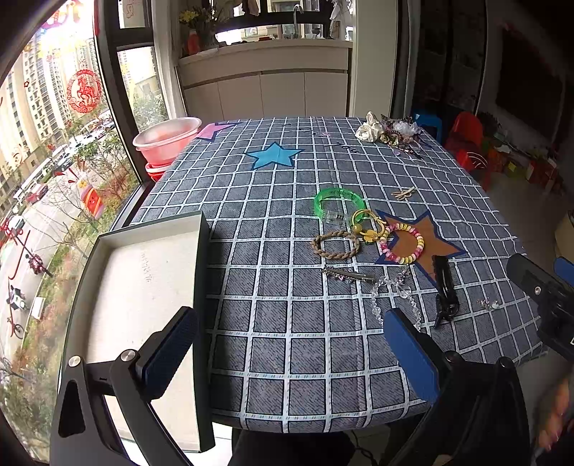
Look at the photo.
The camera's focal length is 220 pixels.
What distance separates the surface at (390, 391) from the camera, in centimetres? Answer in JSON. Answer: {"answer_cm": 16.3}
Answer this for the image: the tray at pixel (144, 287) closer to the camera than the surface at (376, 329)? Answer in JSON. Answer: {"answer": false}
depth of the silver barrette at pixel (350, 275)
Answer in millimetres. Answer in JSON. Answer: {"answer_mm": 245}
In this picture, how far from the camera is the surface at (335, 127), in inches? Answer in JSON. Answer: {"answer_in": 22.0}
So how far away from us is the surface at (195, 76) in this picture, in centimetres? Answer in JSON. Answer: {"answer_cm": 104.0}
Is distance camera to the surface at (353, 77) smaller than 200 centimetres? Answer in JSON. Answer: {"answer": true}
